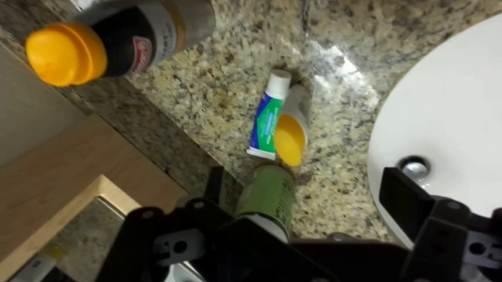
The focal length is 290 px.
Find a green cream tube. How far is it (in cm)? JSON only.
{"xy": [265, 203], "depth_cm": 31.9}
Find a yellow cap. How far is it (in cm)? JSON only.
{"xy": [65, 47], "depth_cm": 15.7}
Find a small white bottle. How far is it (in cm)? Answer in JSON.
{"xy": [291, 128], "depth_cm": 24.1}
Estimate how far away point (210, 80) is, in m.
0.354
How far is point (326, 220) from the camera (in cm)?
41.3
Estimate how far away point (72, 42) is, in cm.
15.8
